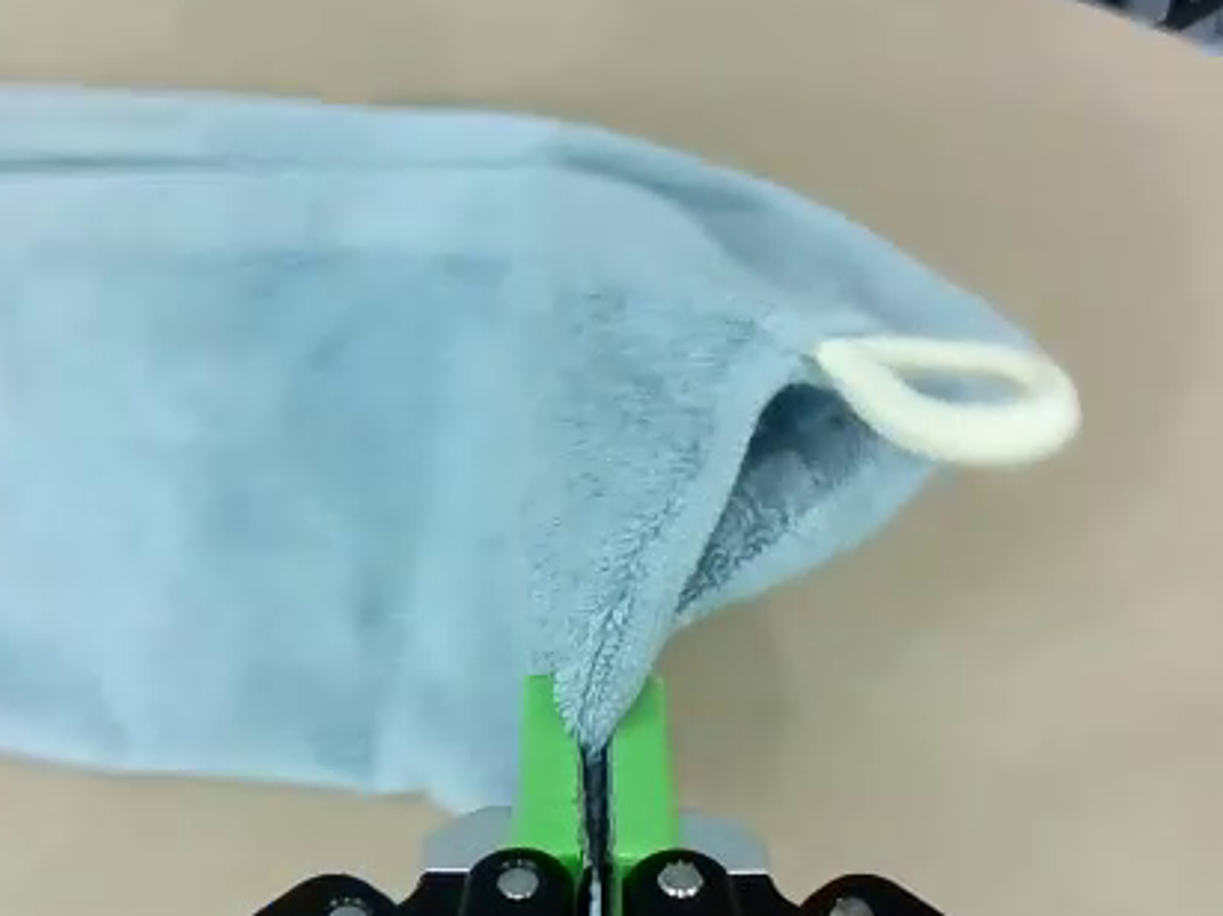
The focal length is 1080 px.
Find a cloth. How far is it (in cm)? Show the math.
Location: (236, 498)
Opposite edges: (409, 792), (456, 115)
Size in pixels = √((456 - 409)² + (792 - 115)²) = 679 px
True size ≈ 18.4 cm
Depth = focal length × true size / size in pixels = 1080 × 18.4 / 679 = 29.3 cm
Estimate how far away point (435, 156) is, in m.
0.265
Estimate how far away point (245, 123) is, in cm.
26.4
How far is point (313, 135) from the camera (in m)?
0.264
